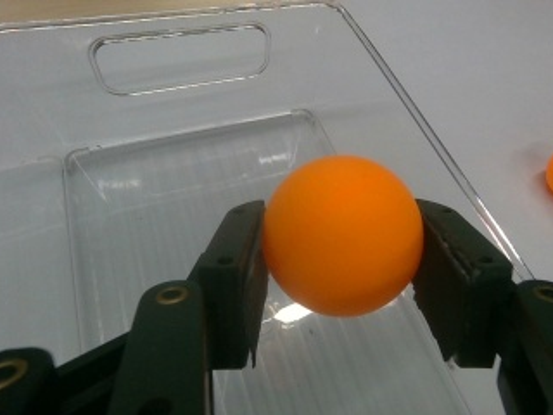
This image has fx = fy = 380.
(1) How wide does the orange ball @ (344, 232) measure, in centimeters? No need to be exact. Say it as you would aloud.
Solution: Three centimetres.
